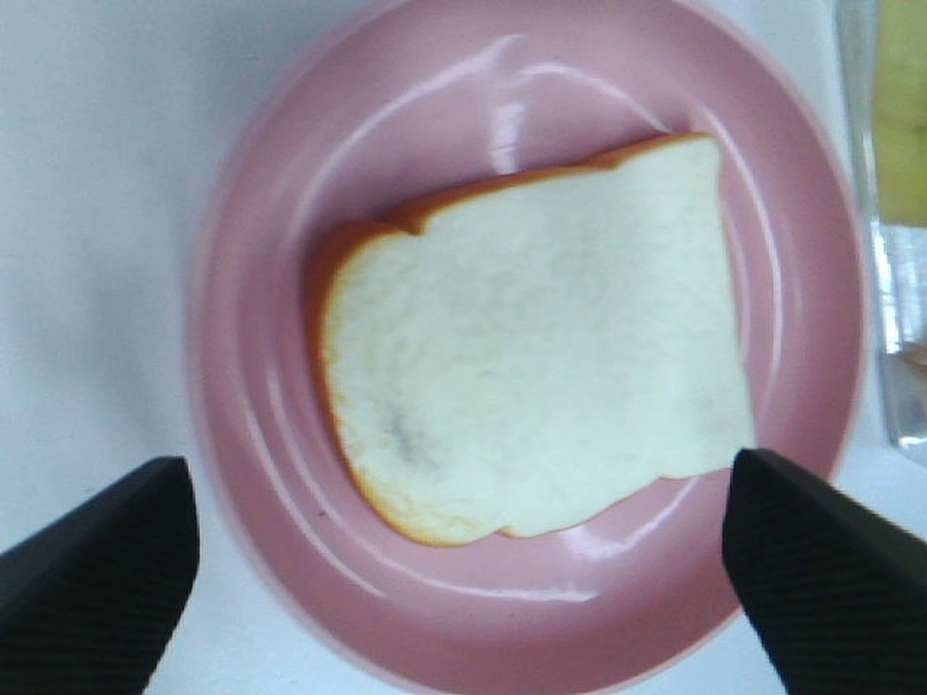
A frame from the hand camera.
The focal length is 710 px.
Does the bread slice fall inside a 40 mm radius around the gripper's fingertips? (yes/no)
No.

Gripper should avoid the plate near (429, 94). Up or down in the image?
Down.

